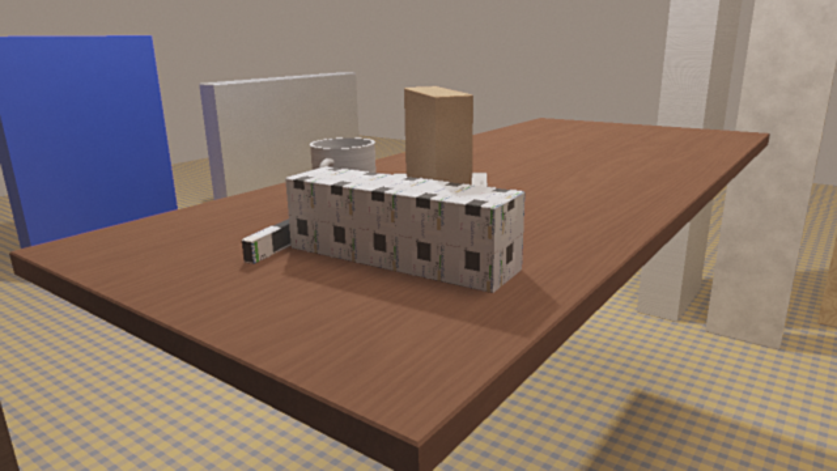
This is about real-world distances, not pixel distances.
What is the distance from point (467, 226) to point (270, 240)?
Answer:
23.5 cm.
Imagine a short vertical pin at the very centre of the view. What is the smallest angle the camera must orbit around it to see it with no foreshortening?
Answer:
18 degrees.
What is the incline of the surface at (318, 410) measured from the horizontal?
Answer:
90 degrees.
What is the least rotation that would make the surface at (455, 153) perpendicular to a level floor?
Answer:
0 degrees.
